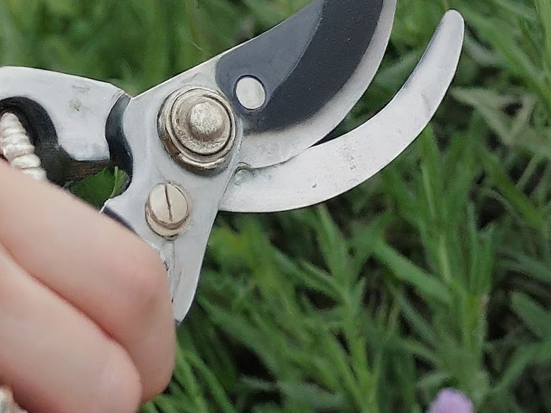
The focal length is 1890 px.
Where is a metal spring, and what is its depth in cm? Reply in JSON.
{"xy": [17, 147], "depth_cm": 35.5}
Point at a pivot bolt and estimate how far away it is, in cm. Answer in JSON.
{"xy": [198, 127], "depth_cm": 36.7}
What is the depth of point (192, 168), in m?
0.370
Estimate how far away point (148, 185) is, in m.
0.367
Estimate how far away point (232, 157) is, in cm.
37.4
